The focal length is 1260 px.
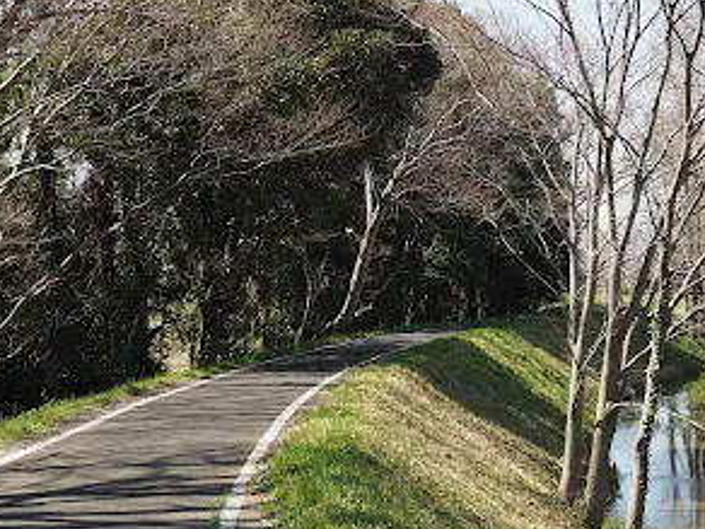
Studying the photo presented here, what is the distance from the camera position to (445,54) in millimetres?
26202

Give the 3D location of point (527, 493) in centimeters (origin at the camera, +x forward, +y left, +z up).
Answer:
(1869, -262, -343)

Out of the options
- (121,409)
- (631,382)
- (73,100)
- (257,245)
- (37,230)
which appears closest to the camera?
(121,409)

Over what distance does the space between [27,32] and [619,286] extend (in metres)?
9.37

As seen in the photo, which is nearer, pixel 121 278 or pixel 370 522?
pixel 370 522

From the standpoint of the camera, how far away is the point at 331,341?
1415 inches

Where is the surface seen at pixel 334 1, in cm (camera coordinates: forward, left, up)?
(3006, 42, 624)

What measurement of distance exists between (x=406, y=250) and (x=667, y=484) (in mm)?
21873

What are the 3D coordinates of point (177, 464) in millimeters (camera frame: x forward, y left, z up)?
(13657, 1883, -2161)

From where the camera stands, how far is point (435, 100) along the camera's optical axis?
35229 mm

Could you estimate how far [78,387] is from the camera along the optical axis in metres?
29.2

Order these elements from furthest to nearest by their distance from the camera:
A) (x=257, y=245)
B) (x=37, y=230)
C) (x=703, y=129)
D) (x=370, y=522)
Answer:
(x=257, y=245) > (x=37, y=230) > (x=703, y=129) > (x=370, y=522)

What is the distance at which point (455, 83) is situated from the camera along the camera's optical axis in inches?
1301

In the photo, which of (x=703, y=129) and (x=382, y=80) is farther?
(x=382, y=80)

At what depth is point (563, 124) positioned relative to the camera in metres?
21.8

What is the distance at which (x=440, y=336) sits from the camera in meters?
36.1

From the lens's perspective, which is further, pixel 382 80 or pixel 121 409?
pixel 382 80

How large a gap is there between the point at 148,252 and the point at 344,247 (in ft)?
43.3

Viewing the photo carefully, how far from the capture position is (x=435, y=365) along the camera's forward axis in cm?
2805

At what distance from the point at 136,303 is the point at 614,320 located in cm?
1624

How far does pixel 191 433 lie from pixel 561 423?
1843 cm

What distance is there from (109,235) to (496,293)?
30.7 meters

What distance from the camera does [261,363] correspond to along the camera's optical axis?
91.9ft
